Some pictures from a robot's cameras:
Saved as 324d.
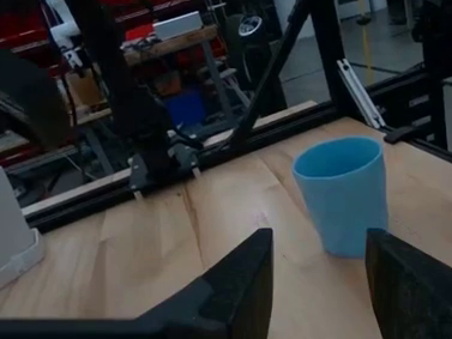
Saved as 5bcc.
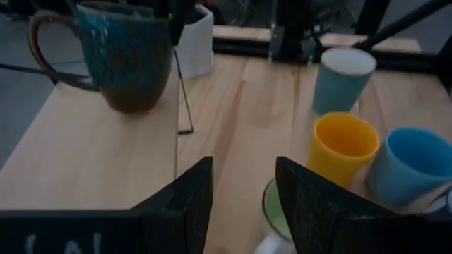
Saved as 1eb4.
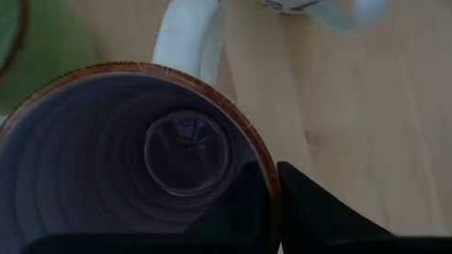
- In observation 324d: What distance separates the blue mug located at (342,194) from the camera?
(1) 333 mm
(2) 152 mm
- 1
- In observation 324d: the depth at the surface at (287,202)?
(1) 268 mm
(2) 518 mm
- 2
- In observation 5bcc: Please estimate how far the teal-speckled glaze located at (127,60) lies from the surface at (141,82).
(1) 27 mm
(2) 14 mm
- 1
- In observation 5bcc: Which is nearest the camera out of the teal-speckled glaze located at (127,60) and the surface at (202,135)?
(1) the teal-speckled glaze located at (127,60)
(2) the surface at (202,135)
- 1
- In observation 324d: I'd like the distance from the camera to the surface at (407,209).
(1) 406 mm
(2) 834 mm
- 1
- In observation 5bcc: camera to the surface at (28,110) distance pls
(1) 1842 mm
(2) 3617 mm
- 1
